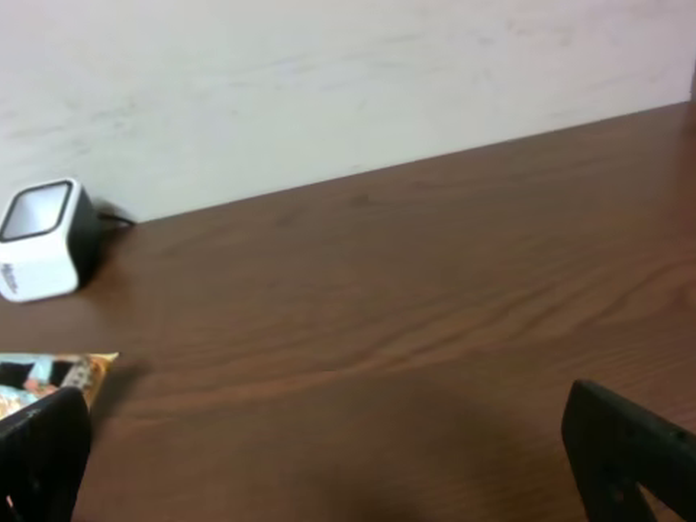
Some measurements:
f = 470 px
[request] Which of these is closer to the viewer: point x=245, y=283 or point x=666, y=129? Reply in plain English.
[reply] Point x=245, y=283.
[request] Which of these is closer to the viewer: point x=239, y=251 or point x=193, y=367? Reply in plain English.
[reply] Point x=193, y=367.
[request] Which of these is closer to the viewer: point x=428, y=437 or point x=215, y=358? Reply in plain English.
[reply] Point x=428, y=437.
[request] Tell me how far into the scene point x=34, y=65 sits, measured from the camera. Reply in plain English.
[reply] It's about 476mm away.
